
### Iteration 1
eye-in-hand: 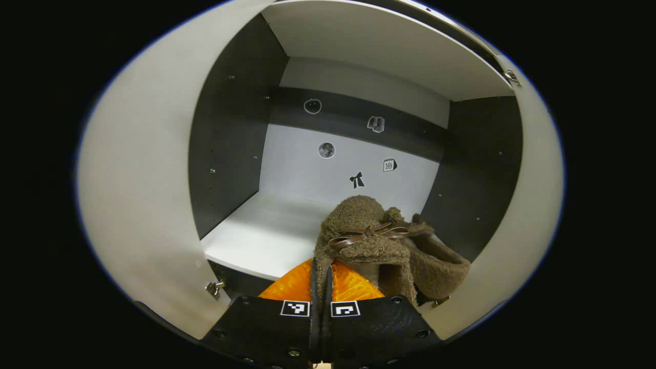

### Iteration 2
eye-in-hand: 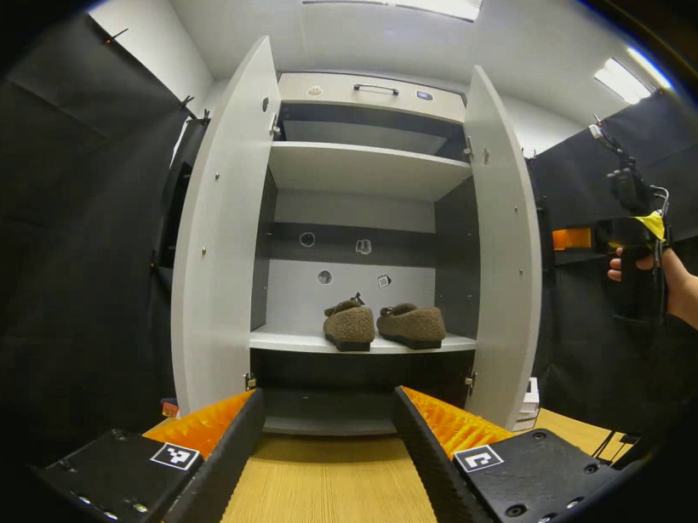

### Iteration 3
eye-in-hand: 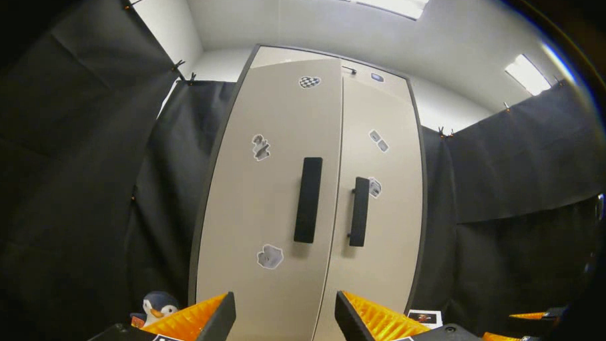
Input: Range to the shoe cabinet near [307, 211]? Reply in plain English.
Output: The shoe cabinet near [307, 211] lies at roughly 12.3 in from the camera.
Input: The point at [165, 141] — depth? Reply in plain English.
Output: From the lens, the point at [165, 141] is about 33.9 in away.
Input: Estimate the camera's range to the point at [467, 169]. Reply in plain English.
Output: The distance between the lens and the point at [467, 169] is 38.7 in.
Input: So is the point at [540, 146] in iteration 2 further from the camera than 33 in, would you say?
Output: Yes.
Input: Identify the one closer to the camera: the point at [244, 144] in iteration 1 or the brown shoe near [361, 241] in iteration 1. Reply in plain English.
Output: Measured from the camera, the closer of the point at [244, 144] in iteration 1 and the brown shoe near [361, 241] in iteration 1 is the brown shoe near [361, 241] in iteration 1.
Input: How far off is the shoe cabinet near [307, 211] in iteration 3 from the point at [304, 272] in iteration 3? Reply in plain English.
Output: The 3D distance between the point at [304, 272] in iteration 3 and the shoe cabinet near [307, 211] in iteration 3 comes to 4.2 in.
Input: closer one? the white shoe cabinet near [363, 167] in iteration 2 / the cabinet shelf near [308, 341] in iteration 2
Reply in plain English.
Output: Depth-wise, of the white shoe cabinet near [363, 167] in iteration 2 and the cabinet shelf near [308, 341] in iteration 2, the nearer is the cabinet shelf.
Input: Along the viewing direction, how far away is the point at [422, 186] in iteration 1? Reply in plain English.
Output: Along the camera's viewing axis, the point at [422, 186] in iteration 1 is 16.7 in out.
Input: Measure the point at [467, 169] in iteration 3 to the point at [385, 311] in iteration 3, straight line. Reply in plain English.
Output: A straight line from the point at [467, 169] in iteration 3 to the point at [385, 311] in iteration 3 would be 50.5 in long.
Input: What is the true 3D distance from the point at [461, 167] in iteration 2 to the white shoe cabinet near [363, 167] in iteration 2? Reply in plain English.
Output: From the point at [461, 167] in iteration 2 to the white shoe cabinet near [363, 167] in iteration 2 it is 9.1 in.
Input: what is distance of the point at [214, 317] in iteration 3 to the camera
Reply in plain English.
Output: The distance from the camera to the point at [214, 317] in iteration 3 is 3.4 in.
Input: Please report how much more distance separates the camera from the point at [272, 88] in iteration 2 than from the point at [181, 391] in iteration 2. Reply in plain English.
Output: The point at [272, 88] in iteration 2 is more remote from the camera than the point at [181, 391] in iteration 2 by 9.4 in.
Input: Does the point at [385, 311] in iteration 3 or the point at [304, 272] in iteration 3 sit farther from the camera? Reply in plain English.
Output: Out of the point at [385, 311] in iteration 3 and the point at [304, 272] in iteration 3, the one further from the camera is the point at [304, 272] in iteration 3.
